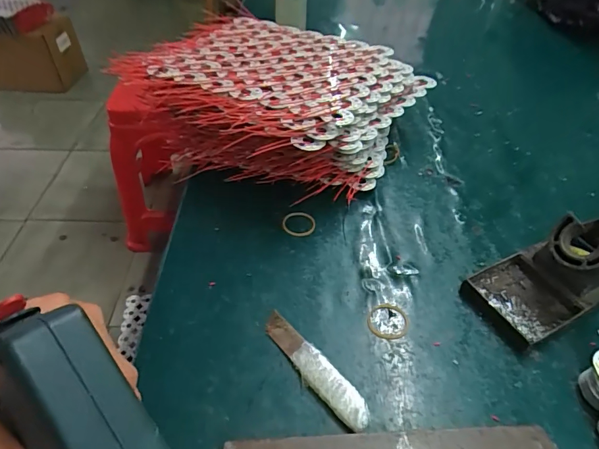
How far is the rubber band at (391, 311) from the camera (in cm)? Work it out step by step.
Edges: (366, 321), (408, 321)
Physical size ≈ 3.3 cm
Size in the image = 408 - 366 = 42 px
Focal length ≈ 410 px
Depth = focal length * physical size / size in the image = 410 * 3.3 / 42 = 32.2 cm
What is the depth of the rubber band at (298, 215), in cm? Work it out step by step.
Edges: (281, 224), (315, 224)
Physical size ≈ 3.3 cm
Size in the image = 315 - 281 = 34 px
Depth = focal length * physical size / size in the image = 410 * 3.3 / 34 = 39.8 cm
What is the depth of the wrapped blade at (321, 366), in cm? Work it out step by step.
Edges: (268, 320), (367, 424)
Physical size ≈ 10.3 cm
Size in the image = sqrt((367 - 268)^2 + (424 - 320)^2) = 144 px
Depth = focal length * physical size / size in the image = 410 * 10.3 / 144 = 29.3 cm
